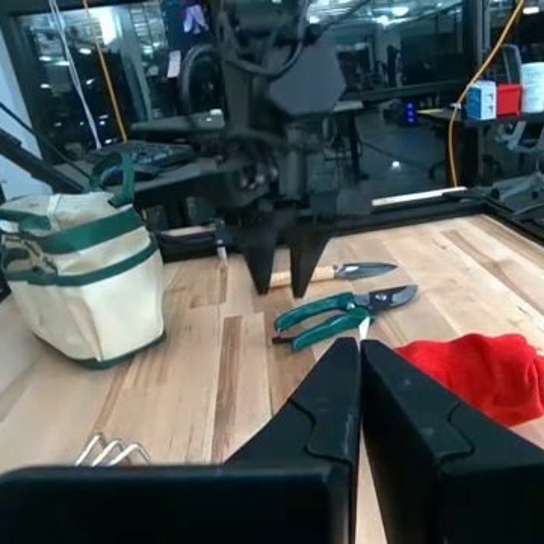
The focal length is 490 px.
**Question:** What is the projected distance from the fingertips to the pruners near (333, 315) along the approach direction? In inches, please. Format: JSON
**Answer:** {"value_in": 15.0}

